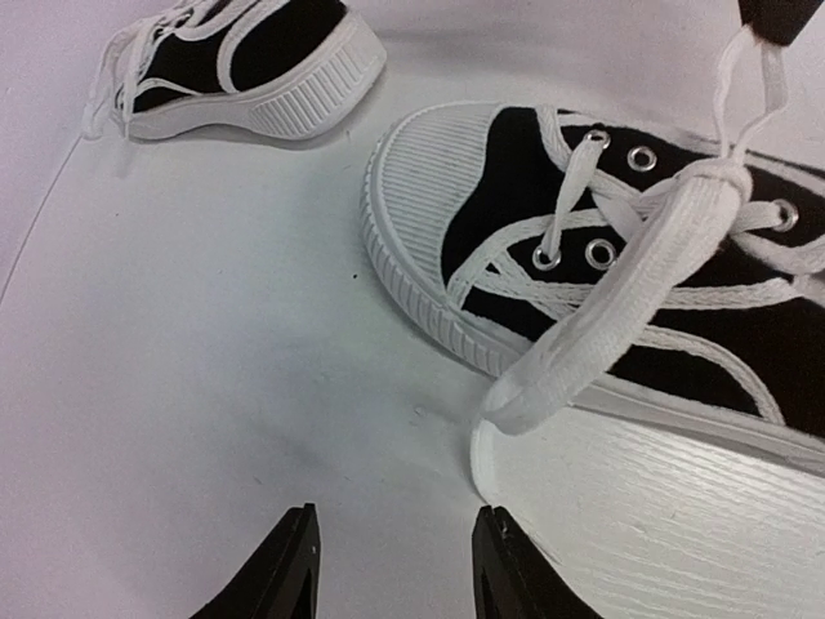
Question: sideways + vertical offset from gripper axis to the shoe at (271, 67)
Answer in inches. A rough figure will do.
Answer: 2 inches to the left, 4 inches up

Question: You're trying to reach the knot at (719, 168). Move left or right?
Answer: right

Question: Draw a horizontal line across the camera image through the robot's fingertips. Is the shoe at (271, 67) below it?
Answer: no

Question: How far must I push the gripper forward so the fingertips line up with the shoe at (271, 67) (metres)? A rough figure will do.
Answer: around 0.14 metres

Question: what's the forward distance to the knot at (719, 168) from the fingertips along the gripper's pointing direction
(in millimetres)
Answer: around 23 millimetres

